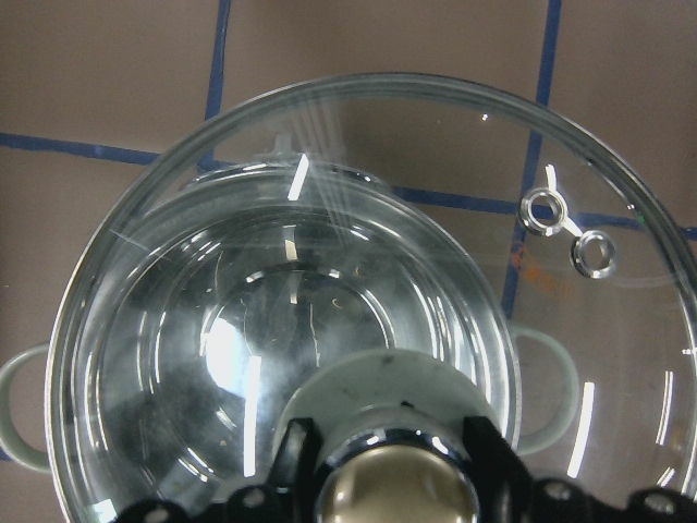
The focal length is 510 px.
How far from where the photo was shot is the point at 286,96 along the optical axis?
176 millimetres

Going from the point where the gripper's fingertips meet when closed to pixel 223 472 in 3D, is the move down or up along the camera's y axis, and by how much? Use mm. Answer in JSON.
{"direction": "down", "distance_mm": 41}

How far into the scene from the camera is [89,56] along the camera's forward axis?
367 mm

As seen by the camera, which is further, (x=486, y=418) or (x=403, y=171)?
(x=403, y=171)

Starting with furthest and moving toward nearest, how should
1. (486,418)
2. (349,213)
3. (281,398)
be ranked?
(281,398), (349,213), (486,418)

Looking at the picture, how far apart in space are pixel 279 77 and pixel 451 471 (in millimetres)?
319

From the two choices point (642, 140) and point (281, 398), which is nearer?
point (281, 398)

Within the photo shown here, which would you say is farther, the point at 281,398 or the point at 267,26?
the point at 267,26

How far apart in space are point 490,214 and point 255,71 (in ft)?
0.674

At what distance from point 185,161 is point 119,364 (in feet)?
0.273

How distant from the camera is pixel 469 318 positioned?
0.269 m

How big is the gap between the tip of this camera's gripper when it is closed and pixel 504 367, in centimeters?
12.9

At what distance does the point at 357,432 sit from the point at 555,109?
13.12 inches

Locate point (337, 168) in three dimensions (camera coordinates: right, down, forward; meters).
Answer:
(-0.006, -0.039, 0.213)

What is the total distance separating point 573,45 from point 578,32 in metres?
0.010

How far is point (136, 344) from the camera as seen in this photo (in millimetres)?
203

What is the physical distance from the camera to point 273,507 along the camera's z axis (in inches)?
4.17

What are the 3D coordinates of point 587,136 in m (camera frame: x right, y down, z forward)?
(0.084, -0.044, 0.179)

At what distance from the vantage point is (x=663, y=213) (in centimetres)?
18.3

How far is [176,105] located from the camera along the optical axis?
37.2cm

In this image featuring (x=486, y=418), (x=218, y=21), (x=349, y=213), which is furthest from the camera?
(x=218, y=21)

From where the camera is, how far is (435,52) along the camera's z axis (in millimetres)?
374

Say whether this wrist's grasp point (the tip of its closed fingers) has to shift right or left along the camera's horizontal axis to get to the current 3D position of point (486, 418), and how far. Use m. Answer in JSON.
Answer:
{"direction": "right", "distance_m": 0.028}

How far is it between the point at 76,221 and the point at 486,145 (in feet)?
1.023

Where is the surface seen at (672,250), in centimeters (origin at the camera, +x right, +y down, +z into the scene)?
(11.7, -0.4, 18.3)

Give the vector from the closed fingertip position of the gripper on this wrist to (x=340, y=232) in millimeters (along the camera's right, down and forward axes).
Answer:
(-17, -72, 84)

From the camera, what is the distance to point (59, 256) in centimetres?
37.8
